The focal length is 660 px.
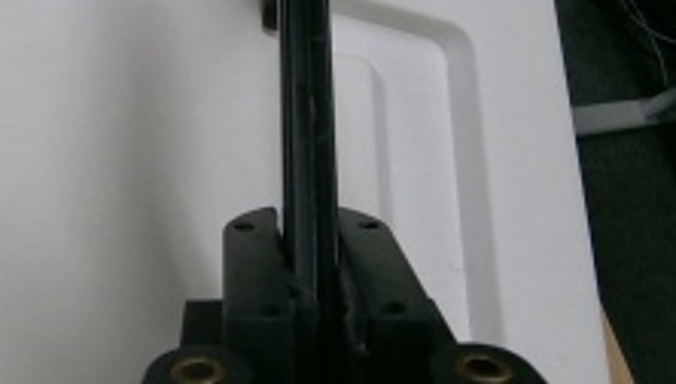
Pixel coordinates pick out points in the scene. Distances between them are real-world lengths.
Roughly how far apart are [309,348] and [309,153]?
0.090 ft

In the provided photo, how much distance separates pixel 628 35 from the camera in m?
1.721

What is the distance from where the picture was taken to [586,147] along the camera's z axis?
4.908 feet

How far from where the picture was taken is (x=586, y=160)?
4.870 ft

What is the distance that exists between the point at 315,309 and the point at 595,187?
58.33 inches

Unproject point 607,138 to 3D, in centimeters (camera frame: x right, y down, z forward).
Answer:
(58.0, -11.4, 154.2)

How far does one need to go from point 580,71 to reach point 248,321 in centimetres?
162.5

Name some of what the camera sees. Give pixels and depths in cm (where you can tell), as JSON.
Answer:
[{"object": "lid", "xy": [41, 184]}, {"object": "thin bar", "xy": [302, 80], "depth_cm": 10.1}]

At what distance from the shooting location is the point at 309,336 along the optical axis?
8.8 centimetres

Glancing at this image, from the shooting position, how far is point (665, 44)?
174.9 cm

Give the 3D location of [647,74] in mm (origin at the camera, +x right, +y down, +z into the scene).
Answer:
(730, -278, 1708)

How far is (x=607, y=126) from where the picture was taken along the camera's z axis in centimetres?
152.7

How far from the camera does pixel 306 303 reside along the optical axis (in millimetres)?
90

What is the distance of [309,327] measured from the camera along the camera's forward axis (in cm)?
8.9
